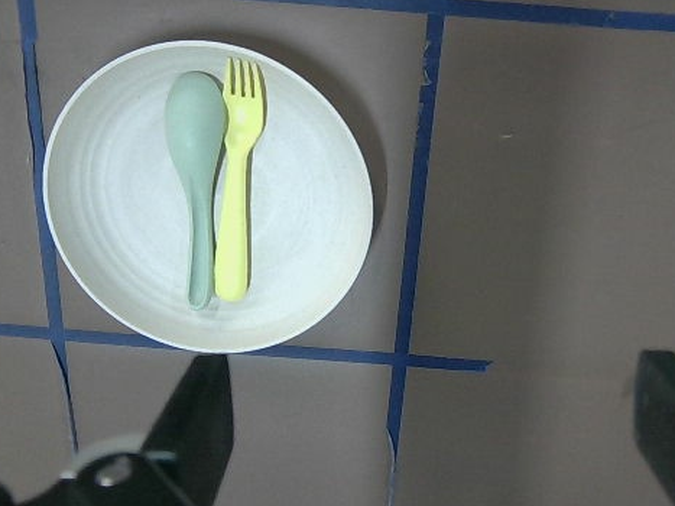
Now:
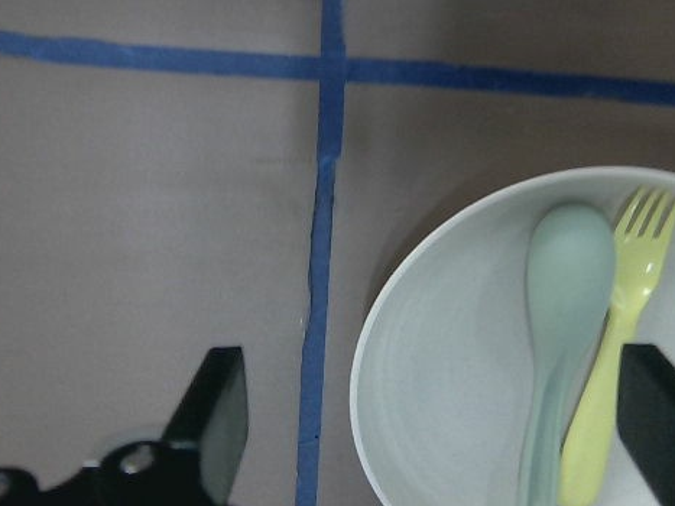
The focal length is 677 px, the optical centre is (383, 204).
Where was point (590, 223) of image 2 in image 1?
[202, 85]
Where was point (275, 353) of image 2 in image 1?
[12, 182]
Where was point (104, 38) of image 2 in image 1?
out of view
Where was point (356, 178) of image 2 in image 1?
[48, 54]
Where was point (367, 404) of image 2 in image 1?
[58, 210]
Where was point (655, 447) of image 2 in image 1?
on the gripper
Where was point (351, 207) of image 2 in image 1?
[49, 75]
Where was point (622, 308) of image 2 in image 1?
[234, 147]
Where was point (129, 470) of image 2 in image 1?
on the gripper
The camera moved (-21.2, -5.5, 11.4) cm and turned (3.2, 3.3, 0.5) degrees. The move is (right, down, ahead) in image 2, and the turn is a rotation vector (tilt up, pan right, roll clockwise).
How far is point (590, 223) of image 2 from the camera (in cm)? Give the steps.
Match in image 1: (202, 85)
Lens distortion: small
With the camera's turn undone = (202, 85) rotated by (-3.2, -3.3, -0.5) degrees = (160, 124)
Shift in x = 160 - 590 = -430 px
Pixels from centre = 160 - 383 = -223 px
Depth = (focal length * move right - pixels from centre * move ahead) / shift = (677 * (-21.2) - (-223) * 11.4) / (-430) = (-14352.4 - (-2542.2)) / (-430) = -11810.2 / (-430) = 27.5 cm
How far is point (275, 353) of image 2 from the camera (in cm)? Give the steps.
Match in image 1: (12, 182)
Lens distortion: small
With the camera's turn undone = (12, 182) rotated by (-3.2, -3.3, -0.5) degrees = (-40, 223)
Shift in x = -40 - 275 = -315 px
Pixels from centre = -40 - 383 = -423 px
Depth = (focal length * move right - pixels from centre * move ahead) / shift = (677 * (-21.2) - (-423) * 11.4) / (-315) = (-14352.4 - (-4822.2)) / (-315) = -9530.2 / (-315) = 30.3 cm
